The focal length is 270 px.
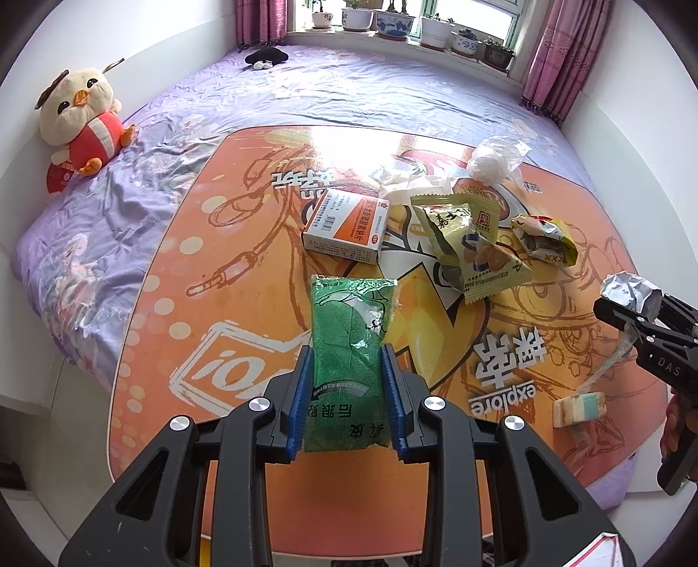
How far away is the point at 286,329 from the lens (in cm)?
15.1

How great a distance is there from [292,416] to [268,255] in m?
0.124

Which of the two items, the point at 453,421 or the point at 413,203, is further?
the point at 413,203

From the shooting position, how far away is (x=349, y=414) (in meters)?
0.105

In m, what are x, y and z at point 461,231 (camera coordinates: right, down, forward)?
(0.064, -0.032, 0.141)

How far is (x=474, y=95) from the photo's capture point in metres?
1.009

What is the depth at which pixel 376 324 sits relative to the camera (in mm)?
124

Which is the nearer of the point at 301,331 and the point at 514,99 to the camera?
the point at 301,331

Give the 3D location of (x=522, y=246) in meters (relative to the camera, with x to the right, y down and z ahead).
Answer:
(0.154, -0.036, 0.200)

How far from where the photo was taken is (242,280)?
165 millimetres

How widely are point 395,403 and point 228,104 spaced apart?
1.110 metres

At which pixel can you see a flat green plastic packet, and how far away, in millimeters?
(349,331), 121 millimeters

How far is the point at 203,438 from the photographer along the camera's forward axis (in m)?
0.062

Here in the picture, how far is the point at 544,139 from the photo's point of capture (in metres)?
0.890

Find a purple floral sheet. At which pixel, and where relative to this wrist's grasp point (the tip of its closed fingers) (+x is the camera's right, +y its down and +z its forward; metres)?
(349,92), offset (0.004, -0.806, 0.730)

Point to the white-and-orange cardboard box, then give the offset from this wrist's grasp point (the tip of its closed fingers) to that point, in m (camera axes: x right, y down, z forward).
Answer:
(344, 224), offset (-0.002, -0.075, 0.040)

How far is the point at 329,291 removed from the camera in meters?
0.131

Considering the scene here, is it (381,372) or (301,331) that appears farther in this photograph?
(301,331)

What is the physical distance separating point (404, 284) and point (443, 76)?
155.5cm

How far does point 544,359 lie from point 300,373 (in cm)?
16.8
